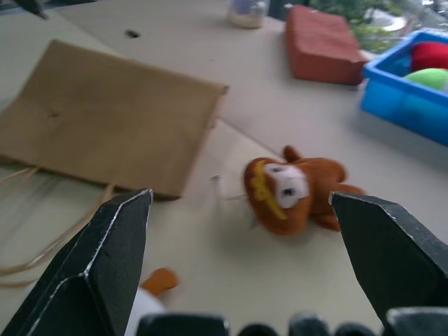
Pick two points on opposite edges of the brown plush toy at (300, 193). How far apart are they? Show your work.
True span ≈ 7.3 cm
Edges: (287, 234), (312, 158)
Apparent span = √((312 − 287)² + (234 − 158)²) = 80 px
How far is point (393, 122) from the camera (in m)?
0.399
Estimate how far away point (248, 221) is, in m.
0.241
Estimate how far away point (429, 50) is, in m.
0.463
